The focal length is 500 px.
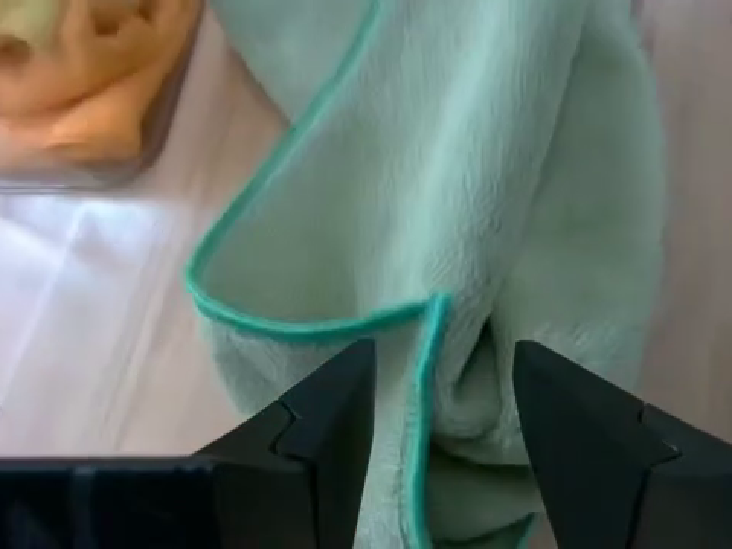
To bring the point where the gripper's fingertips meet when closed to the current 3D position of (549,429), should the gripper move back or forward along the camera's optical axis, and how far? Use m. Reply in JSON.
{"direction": "back", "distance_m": 0.027}

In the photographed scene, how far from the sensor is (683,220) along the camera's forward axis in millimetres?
163

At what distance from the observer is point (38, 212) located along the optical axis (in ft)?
0.87

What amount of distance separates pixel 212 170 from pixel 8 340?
124mm

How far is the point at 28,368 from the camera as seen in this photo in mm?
234

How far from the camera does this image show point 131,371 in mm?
216

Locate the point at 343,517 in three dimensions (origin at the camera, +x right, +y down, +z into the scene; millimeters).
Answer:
(-3, 37, 75)

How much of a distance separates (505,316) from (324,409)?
78 millimetres

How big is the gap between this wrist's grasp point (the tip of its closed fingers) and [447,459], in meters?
0.05

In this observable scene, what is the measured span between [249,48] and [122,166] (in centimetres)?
8.7

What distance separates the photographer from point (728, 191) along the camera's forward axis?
16.1 cm

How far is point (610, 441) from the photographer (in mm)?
62

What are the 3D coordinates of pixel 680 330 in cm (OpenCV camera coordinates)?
(10.3, 1.8, 15.2)

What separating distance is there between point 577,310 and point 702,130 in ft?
0.32

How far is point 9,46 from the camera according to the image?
8.68 inches

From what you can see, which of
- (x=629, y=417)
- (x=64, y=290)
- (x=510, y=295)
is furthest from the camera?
(x=64, y=290)

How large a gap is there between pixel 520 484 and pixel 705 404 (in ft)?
0.21

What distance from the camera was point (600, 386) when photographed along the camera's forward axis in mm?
76

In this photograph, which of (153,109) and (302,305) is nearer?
(302,305)

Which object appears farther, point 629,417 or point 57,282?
point 57,282

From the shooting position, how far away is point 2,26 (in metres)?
0.21

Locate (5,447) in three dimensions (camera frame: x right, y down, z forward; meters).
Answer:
(-0.154, 0.074, 0.224)

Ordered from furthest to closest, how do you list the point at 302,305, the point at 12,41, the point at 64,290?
1. the point at 64,290
2. the point at 12,41
3. the point at 302,305

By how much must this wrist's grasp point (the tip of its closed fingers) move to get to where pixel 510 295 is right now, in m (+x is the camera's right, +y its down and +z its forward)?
(0.021, -0.014, 0.028)

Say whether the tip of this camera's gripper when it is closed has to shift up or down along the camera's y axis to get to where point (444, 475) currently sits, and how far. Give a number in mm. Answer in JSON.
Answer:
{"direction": "down", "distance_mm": 38}

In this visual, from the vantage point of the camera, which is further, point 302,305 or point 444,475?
point 302,305

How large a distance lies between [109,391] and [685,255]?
231mm
